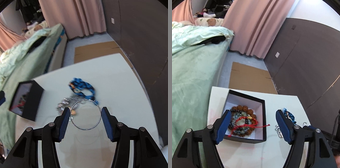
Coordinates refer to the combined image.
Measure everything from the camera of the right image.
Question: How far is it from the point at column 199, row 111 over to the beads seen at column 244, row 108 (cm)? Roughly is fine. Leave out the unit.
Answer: 13

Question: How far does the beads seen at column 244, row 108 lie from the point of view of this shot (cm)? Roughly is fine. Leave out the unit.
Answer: 22

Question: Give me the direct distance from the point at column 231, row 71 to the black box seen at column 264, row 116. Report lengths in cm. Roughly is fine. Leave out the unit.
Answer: 99

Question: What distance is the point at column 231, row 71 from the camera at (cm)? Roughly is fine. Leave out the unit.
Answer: 107

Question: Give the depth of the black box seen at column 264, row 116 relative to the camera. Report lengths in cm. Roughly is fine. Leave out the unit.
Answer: 19

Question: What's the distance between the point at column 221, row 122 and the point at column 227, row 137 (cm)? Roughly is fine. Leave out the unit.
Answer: 8

